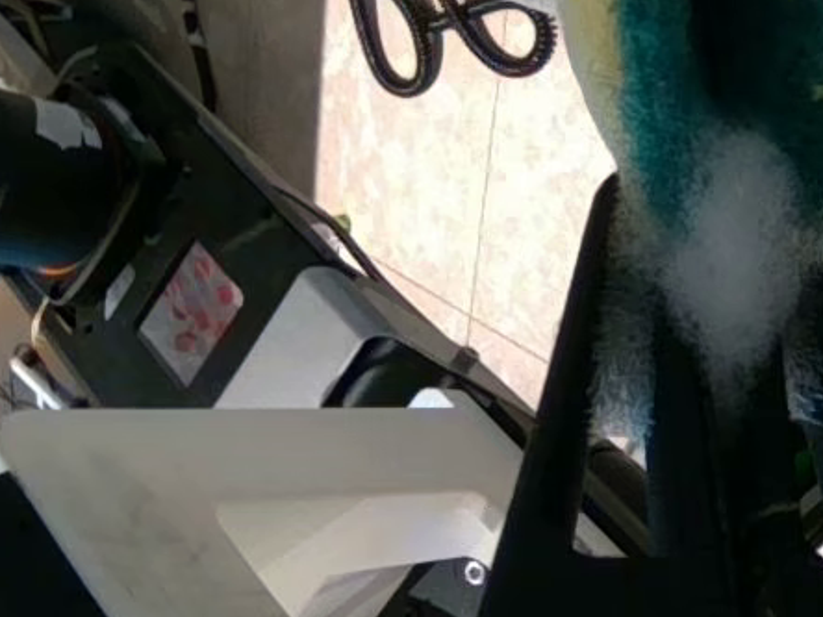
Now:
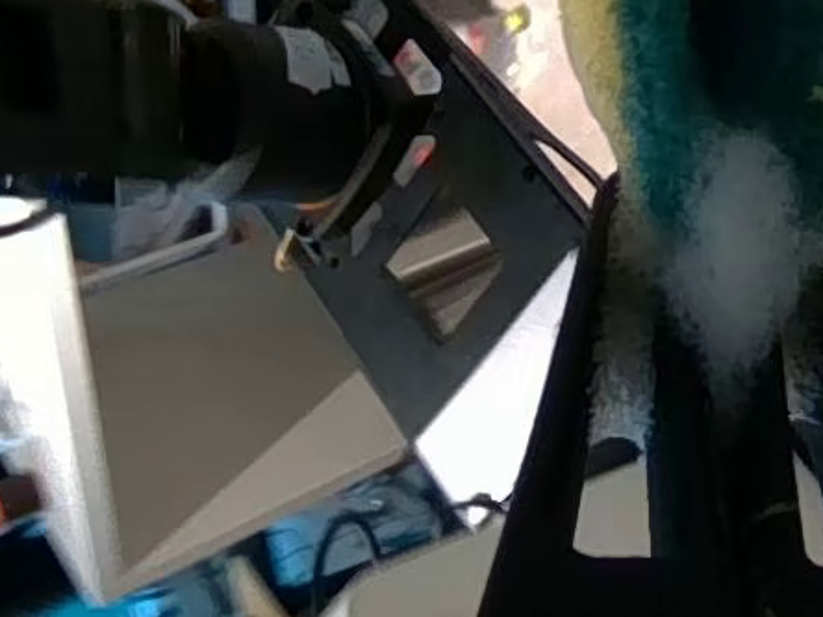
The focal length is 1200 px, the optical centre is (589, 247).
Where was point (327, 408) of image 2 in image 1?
out of view
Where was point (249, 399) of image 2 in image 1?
out of view
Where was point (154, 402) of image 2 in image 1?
out of view
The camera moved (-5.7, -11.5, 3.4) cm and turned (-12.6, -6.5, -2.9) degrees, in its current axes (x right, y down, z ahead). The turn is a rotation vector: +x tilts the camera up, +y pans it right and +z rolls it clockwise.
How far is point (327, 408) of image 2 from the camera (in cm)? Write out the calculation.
Same point in image 1: out of view, so can't triangulate
Depth by eye ≈ 186.1 cm
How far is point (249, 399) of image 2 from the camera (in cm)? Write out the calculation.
Same point in image 1: out of view, so can't triangulate
Depth by eye ≈ 179.8 cm
